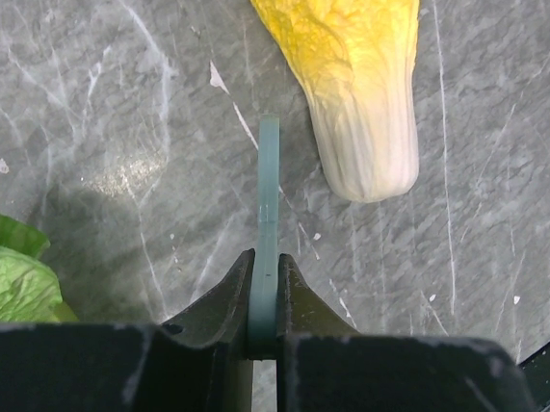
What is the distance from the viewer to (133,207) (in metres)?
0.312

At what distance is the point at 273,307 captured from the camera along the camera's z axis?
3.55 inches

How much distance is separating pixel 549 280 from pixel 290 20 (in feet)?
1.293

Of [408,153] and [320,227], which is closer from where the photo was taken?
[408,153]

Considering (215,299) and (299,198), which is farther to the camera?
(299,198)

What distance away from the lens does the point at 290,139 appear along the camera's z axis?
1.095ft

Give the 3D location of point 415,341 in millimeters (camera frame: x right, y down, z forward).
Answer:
(13, 13, 34)

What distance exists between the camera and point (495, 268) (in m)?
0.391

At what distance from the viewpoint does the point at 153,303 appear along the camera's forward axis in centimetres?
32.2

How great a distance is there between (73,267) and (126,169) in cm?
9.0

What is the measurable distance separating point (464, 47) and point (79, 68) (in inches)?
13.52

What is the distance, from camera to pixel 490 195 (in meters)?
0.381

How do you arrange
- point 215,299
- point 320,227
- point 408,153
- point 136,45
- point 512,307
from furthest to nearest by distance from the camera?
point 512,307 > point 320,227 > point 136,45 > point 408,153 > point 215,299

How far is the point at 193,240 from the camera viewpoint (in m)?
0.324

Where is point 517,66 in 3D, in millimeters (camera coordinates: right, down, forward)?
(245, -141, 374)

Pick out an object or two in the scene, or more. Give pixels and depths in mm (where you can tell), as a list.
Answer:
- scraper (267,194)
- cabbage (359,79): 262 mm

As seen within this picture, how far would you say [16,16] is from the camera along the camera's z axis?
28.4 centimetres

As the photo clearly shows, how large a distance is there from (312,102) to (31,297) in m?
0.223
